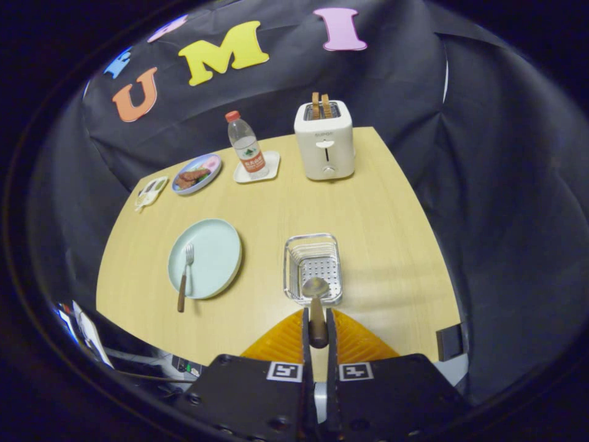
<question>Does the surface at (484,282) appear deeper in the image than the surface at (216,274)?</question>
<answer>yes</answer>
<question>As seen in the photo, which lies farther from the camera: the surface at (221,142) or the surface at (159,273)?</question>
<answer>surface at (221,142)</answer>
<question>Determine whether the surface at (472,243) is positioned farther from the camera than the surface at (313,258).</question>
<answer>yes</answer>
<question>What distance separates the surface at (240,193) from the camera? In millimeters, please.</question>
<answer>522</answer>
